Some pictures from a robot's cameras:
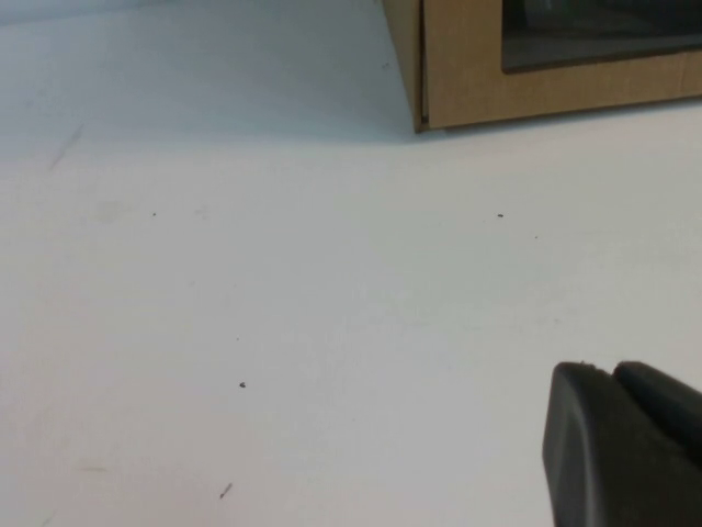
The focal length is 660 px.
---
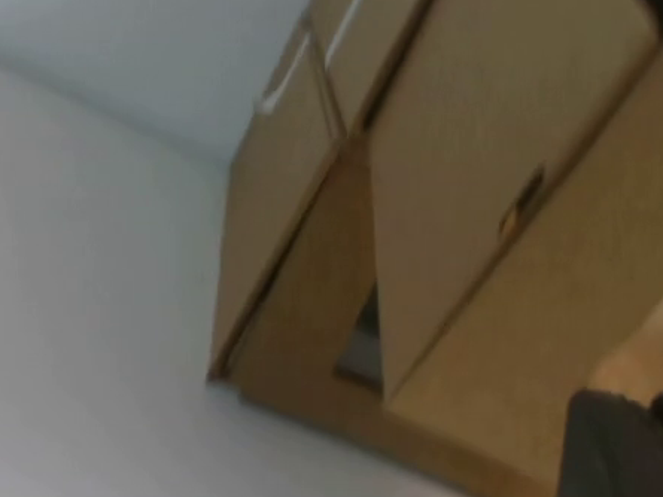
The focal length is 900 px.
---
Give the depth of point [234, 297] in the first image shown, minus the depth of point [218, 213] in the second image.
-0.327 m.

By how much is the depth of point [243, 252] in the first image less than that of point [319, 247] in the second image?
0.059 m.

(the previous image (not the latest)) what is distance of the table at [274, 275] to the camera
Roughly 0.343 m.

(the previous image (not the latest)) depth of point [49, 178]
Roughly 0.438 m.

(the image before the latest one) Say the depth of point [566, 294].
Roughly 0.313 m.

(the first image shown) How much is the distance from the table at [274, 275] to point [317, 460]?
Roughly 0.113 m.

